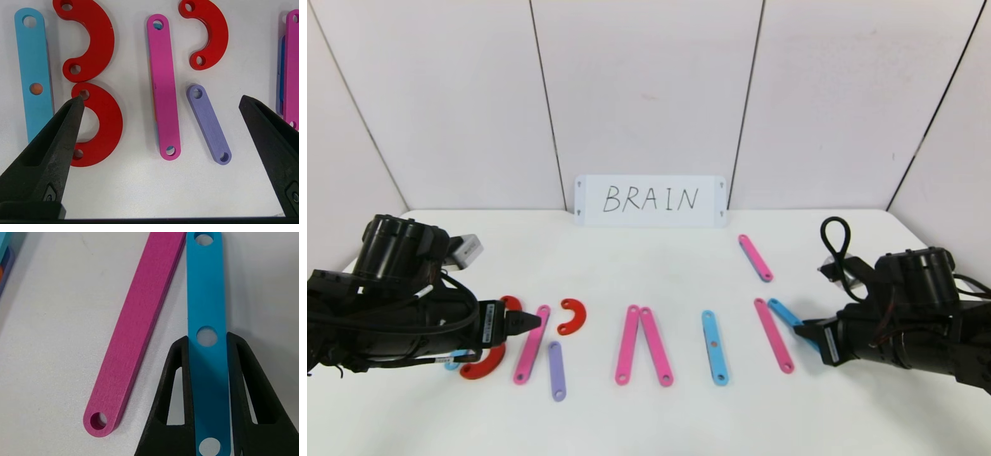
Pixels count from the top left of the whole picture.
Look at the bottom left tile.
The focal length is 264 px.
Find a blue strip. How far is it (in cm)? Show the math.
Position in the image: (206, 288)
Endpoints: (189, 346), (226, 344)
Size in pixels = sqrt((226 - 189)^2 + (346 - 344)^2) = 37 px
True size ≈ 1.8 cm
Distance = focal length * true size / size in pixels = 264 * 1.8 / 37 = 12.8 cm
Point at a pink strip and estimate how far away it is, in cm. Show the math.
Position in the image: (136, 324)
Endpoints: (119, 315), (154, 327)
Size in pixels = sqrt((154 - 119)^2 + (327 - 315)^2) = 37 px
True size ≈ 1.9 cm
Distance = focal length * true size / size in pixels = 264 * 1.9 / 37 = 13.6 cm
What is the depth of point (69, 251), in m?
0.152
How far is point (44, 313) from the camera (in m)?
0.151
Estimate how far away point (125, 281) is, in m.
0.146
